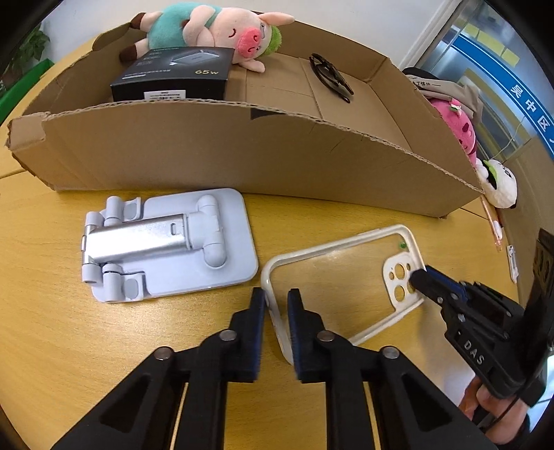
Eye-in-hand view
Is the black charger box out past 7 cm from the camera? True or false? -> true
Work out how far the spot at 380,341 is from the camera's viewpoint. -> 13.7 cm
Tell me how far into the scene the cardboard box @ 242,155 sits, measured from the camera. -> 10.4 cm
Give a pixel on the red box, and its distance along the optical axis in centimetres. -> The camera can't see the red box from here.
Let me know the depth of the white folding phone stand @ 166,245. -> 10.5 cm
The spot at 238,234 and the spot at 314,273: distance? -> 5.9 cm
